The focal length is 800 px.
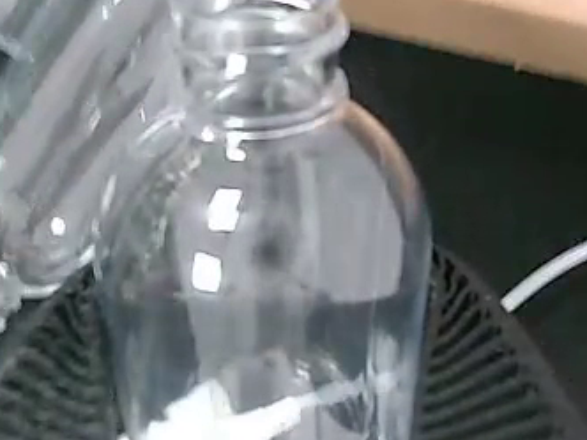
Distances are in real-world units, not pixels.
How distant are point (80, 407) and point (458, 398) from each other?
4.8cm

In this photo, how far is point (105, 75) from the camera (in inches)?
7.49

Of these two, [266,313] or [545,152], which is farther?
[545,152]

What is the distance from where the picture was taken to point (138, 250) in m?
0.111

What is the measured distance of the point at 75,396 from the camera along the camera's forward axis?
10.5cm

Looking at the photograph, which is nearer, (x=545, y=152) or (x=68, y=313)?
(x=68, y=313)

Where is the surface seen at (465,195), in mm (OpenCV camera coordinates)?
(44, -6, 203)

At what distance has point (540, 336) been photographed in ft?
0.671

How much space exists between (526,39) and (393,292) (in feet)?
0.280

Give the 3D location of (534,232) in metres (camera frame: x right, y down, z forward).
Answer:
(0.061, 0.003, 0.203)

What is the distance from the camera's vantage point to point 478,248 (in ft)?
0.667

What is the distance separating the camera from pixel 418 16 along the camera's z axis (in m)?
0.173

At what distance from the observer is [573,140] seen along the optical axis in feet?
0.664

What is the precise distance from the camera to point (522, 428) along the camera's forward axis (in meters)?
0.096

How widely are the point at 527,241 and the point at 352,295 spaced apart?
106 millimetres

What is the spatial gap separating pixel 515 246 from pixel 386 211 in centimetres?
10.1

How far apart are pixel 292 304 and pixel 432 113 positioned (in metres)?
0.107

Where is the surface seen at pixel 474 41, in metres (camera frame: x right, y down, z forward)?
(0.042, -0.041, 0.182)

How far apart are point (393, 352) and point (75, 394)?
0.043 meters

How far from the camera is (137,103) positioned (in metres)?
0.191

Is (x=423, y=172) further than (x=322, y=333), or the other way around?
(x=423, y=172)
